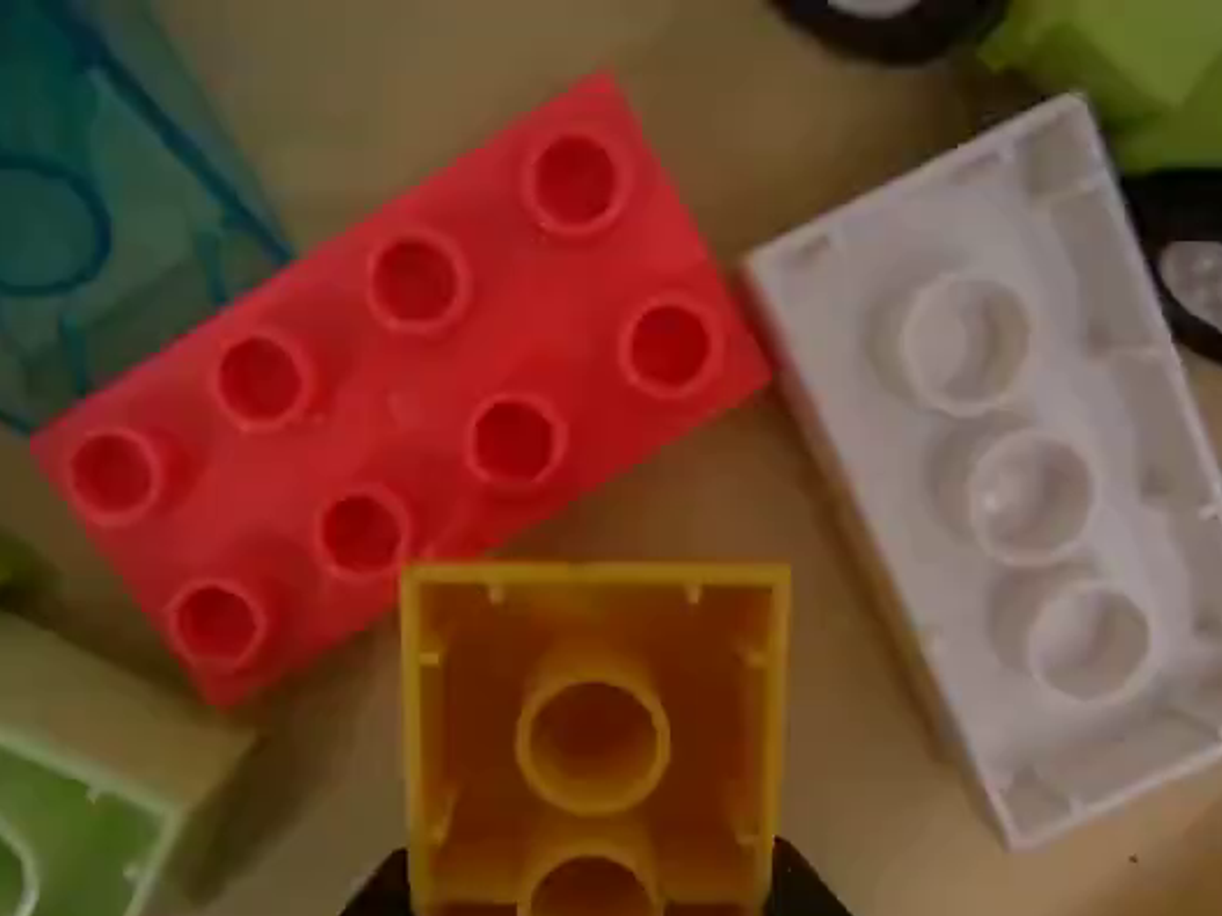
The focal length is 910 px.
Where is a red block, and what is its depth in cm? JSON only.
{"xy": [399, 388], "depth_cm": 8.3}
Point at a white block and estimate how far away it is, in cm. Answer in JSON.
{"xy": [1028, 476], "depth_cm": 8.4}
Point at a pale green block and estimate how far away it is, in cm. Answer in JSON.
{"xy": [1, 835], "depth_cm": 7.7}
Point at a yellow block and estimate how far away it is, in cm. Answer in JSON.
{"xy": [597, 803], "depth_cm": 7.9}
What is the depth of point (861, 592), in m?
0.097
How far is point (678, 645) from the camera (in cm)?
8.3
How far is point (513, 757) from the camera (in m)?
0.087
